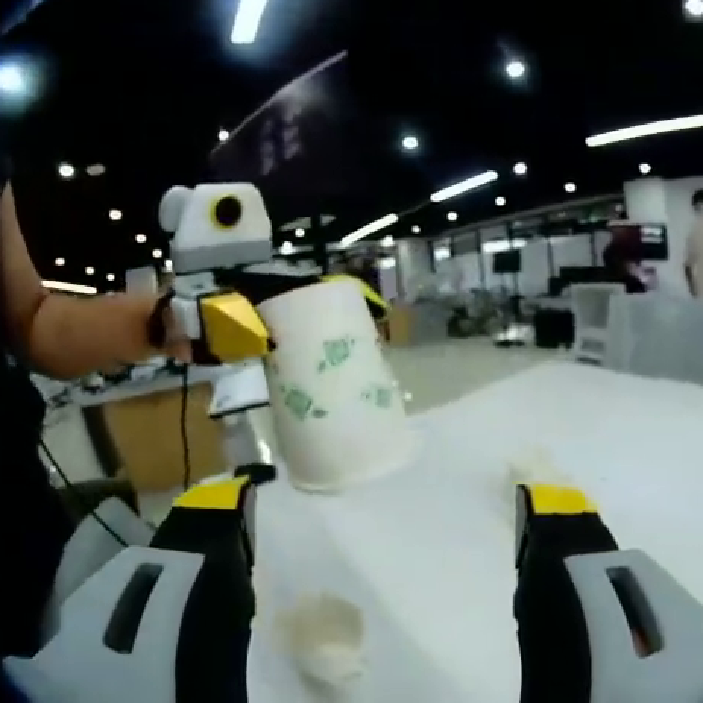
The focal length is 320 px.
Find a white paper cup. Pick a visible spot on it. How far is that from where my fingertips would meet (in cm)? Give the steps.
Where the fingertips would meet: pixel (407, 474), depth ≈ 12.8 cm
White paper cup: pixel (337, 400), depth ≈ 12.4 cm
Ahead = object depth - fingertip depth = 12.4 - 12.8 = -0.4 cm
Right of the fingertips ≈ -2.8 cm
Down from the fingertips ≈ -3.3 cm
Straight-line distance = √(ahead² + right² + down²) = √((-0.4)² + (-2.8)² + (-3.3)²) = 4.3 cm
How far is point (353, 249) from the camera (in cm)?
598.7
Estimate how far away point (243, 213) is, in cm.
20.3
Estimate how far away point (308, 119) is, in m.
0.56
